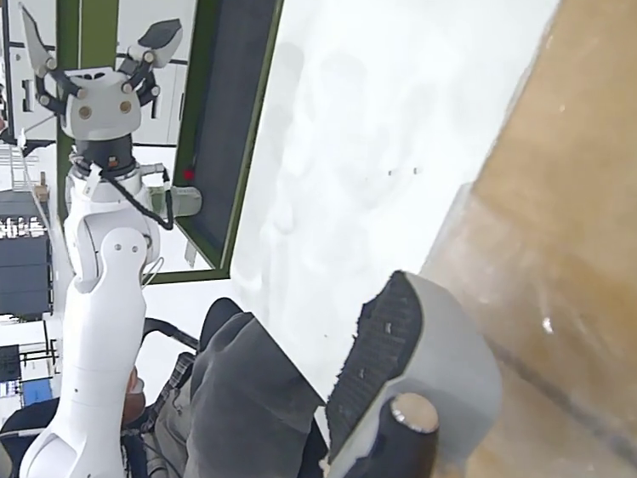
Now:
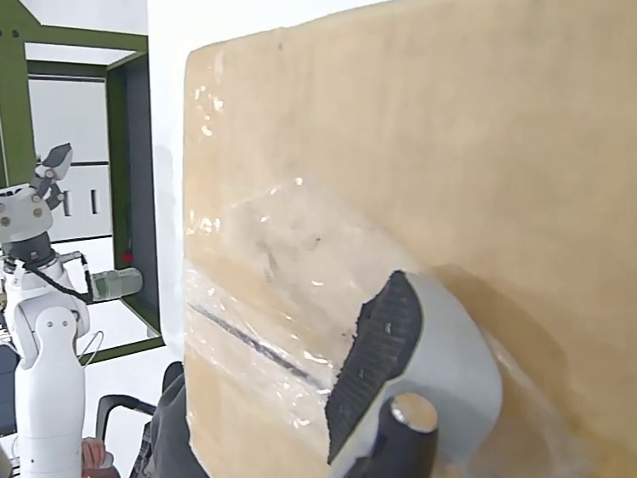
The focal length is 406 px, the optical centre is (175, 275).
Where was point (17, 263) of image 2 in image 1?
[93, 168]
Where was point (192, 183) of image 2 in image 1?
[542, 105]
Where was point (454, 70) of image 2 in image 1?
out of view
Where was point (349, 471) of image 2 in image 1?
on the gripper
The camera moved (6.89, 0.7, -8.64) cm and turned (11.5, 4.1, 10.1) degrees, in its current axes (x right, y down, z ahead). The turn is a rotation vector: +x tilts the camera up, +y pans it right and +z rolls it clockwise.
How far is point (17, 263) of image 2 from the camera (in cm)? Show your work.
Same point in image 1: (93, 168)
Lens distortion: small
Without the rotation = (93, 168) rotated by (-11.5, -4.1, -10.1) degrees = (55, 269)
Shift in x = 55 − 17 = 38 px
Pixels from centre = 55 − 175 = -120 px
Depth = (focal length × move right − pixels from centre × move ahead) ÷ shift = (406 × 6.89 − (-120) × (-8.64)) ÷ 38 = (2797.34 − 1036.8) ÷ 38 = 1760.54 ÷ 38 = 46.3 cm
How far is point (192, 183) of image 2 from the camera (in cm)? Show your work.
Same point in image 1: (542, 105)
Lens distortion: too large to triangulate
Estimated depth ≈ 19.2 cm
